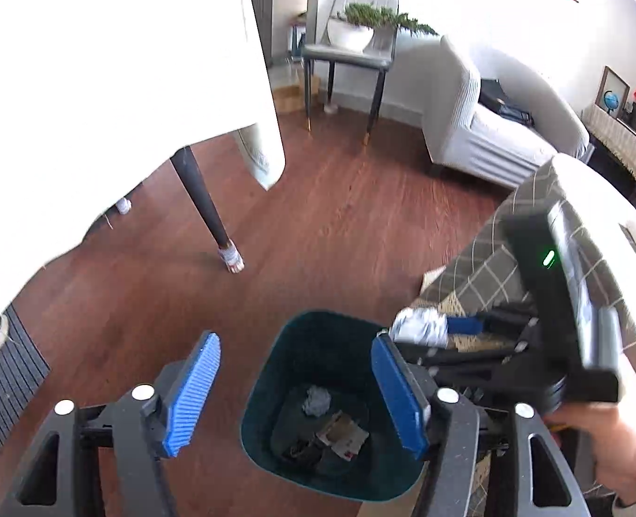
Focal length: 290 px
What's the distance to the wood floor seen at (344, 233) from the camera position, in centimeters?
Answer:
88.2cm
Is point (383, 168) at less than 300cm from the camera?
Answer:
yes
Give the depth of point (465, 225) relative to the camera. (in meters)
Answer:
0.981m
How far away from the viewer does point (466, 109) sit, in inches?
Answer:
33.3in
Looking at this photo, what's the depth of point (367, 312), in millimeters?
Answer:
708mm
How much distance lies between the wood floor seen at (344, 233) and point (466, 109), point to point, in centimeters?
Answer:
66.1cm
